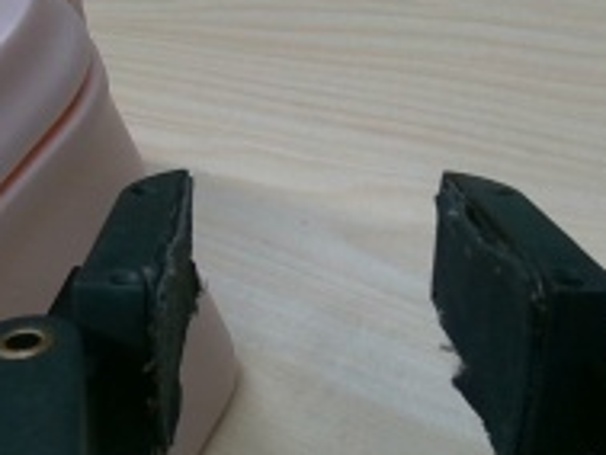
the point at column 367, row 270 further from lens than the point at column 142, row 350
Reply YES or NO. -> YES
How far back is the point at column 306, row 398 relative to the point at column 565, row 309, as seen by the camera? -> Just about 14.6 cm.
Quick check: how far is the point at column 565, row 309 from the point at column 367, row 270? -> The distance is about 17.0 cm.
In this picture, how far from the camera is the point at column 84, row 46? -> 12.3 cm, roughly.
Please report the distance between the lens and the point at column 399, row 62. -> I'd estimate 30.3 cm.
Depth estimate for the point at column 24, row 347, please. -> Around 6.9 cm.
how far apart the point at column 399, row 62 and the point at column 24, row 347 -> Around 25.8 cm.
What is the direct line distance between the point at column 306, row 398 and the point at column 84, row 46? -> It's about 13.4 cm.
